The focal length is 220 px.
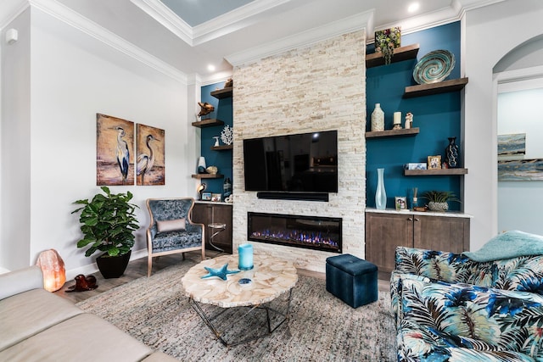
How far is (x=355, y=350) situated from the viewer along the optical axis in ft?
5.35

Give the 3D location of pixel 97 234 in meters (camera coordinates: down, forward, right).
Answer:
(0.67, 2.80, -2.19)

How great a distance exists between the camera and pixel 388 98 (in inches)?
125

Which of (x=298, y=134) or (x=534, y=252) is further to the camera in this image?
(x=298, y=134)

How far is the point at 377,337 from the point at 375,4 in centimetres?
358

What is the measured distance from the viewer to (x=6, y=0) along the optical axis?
8.53ft

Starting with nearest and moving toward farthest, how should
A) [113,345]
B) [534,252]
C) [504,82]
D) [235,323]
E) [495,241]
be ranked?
[113,345] → [534,252] → [495,241] → [235,323] → [504,82]

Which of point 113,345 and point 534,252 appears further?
point 534,252

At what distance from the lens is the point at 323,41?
3.24m

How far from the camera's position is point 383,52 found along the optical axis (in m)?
2.94

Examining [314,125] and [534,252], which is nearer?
[534,252]

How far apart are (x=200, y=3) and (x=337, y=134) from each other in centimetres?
249

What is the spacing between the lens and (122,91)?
3.54 m

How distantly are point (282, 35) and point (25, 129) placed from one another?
355cm

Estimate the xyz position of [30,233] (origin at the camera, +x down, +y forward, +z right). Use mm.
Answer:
(610, 2592, -2791)

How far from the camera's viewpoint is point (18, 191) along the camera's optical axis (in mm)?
2746

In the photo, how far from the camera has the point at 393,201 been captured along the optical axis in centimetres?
316

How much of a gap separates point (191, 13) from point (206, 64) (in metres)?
1.05

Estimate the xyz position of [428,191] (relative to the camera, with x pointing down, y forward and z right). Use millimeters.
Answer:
(136, 2984, 2092)

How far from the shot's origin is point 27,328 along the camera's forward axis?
1.17m

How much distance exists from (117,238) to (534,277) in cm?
385

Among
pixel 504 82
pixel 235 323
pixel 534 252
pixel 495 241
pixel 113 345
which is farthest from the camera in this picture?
pixel 504 82

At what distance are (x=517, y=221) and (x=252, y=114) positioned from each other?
402cm
